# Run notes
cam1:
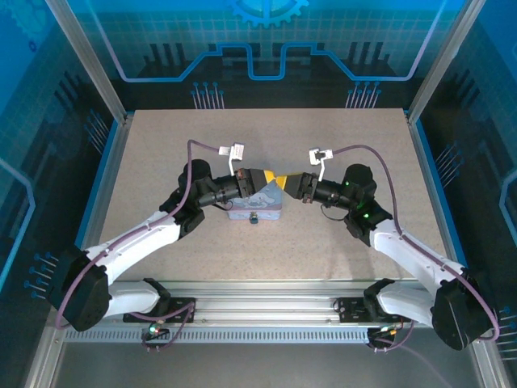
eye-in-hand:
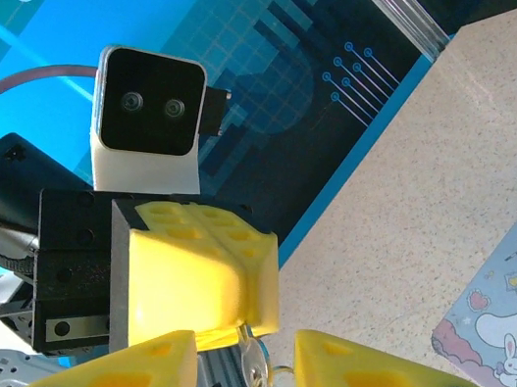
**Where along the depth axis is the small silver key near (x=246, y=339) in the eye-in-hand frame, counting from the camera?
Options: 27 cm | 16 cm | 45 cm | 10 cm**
10 cm

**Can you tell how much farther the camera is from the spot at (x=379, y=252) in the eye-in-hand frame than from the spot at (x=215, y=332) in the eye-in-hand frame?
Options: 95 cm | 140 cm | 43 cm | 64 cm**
43 cm

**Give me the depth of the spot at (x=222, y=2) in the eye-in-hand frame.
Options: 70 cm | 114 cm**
70 cm

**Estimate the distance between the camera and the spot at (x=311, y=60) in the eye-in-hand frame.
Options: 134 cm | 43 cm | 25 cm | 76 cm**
76 cm

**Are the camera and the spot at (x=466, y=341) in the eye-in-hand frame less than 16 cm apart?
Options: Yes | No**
No

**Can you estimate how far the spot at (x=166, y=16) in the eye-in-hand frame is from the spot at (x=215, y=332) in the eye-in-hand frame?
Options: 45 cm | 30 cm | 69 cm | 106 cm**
69 cm

